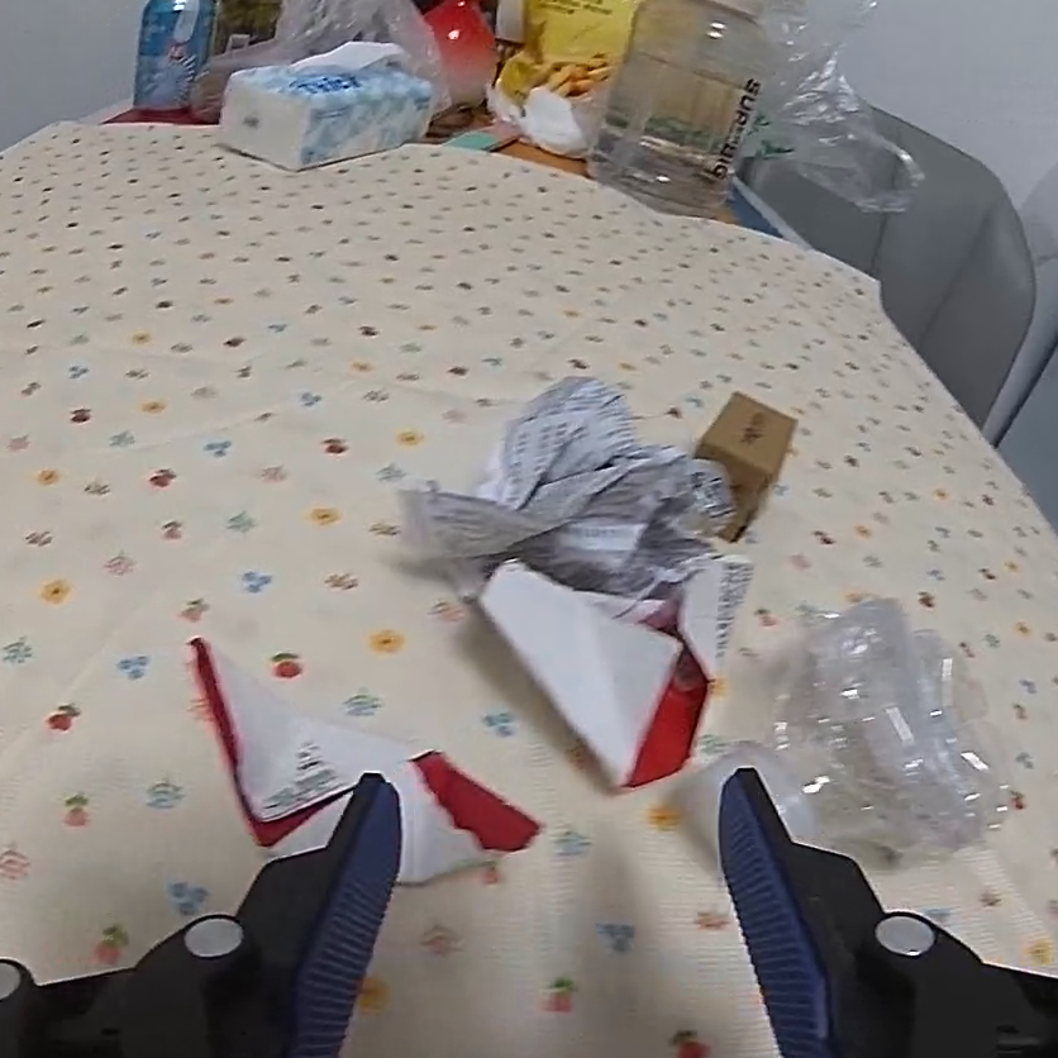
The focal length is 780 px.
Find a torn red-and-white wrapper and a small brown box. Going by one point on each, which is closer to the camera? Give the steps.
Torn red-and-white wrapper: at (291, 771), depth: about 15.9 cm
Small brown box: at (747, 442), depth: about 24.9 cm
Depths: 15.9 < 24.9
Closer to the camera: torn red-and-white wrapper
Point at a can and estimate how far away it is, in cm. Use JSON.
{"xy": [174, 43], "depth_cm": 46.9}
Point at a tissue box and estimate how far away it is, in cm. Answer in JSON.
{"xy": [323, 106], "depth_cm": 41.2}
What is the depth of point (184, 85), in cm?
50.0
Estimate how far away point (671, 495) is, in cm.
18.2
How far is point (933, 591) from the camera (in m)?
0.28
